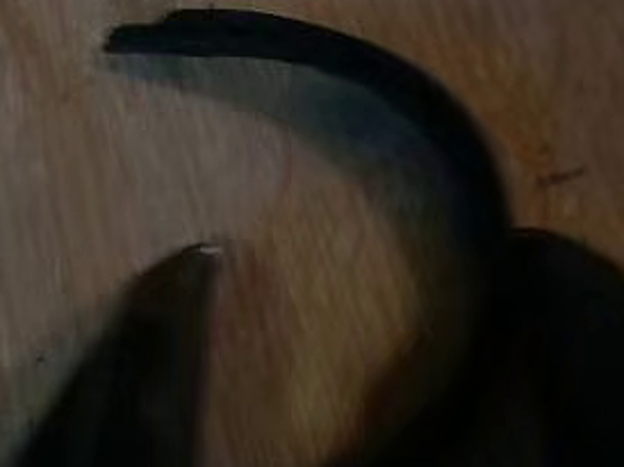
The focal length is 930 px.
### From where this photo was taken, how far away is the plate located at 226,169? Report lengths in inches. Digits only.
Not in frame

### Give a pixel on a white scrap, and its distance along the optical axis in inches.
Not visible

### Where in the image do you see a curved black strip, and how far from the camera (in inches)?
340,67, 5 inches

